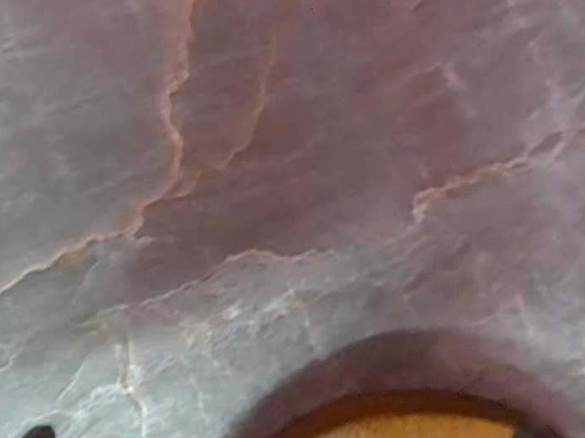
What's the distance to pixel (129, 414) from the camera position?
About 4.8 inches from the camera.

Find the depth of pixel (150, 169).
Depth: 4.5 inches.

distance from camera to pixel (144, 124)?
Its depth is about 4.5 inches.

